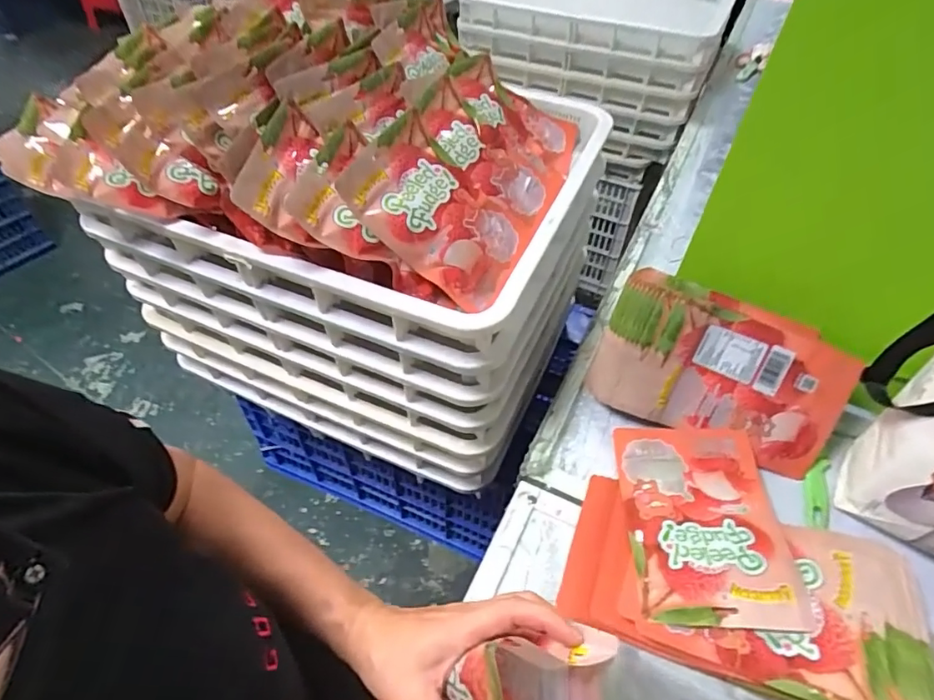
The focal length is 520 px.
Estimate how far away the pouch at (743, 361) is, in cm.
62.3
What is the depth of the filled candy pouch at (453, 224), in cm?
58.7
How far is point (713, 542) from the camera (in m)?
0.55
